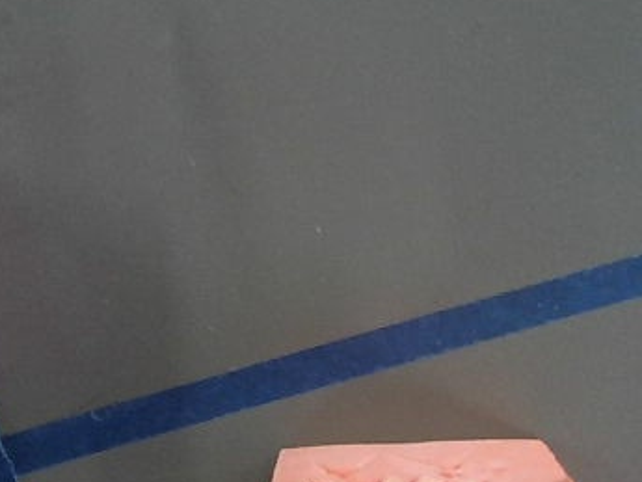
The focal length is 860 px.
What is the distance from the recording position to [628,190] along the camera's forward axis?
0.633 feet

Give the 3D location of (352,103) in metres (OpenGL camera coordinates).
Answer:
(0.007, 0.031, -0.194)

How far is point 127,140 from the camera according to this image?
196 millimetres

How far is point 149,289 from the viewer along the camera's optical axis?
0.650 ft

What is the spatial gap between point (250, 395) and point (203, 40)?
80 millimetres

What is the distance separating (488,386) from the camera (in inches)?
7.74

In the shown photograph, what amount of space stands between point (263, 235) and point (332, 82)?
0.04m

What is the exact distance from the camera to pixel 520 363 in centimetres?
19.6

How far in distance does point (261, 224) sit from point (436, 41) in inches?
2.22

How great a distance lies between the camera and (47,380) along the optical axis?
0.20 meters

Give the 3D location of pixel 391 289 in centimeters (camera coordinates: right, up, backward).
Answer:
(1.6, -1.1, -19.6)

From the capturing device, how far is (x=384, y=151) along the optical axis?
19.5 cm

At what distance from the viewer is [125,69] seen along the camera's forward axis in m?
0.20

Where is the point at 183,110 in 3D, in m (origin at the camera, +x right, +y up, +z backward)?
(-0.030, 0.029, -0.196)

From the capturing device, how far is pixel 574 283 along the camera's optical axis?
195 millimetres

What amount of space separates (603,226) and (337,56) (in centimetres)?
7.1

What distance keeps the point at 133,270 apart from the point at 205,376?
0.03 metres
